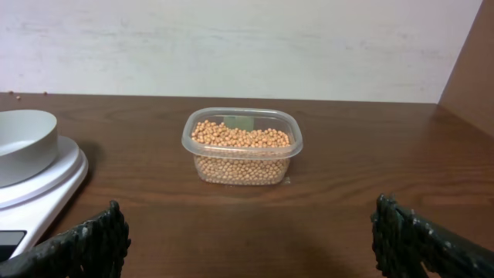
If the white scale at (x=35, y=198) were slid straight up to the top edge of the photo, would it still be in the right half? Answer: no
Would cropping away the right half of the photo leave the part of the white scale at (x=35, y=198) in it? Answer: yes
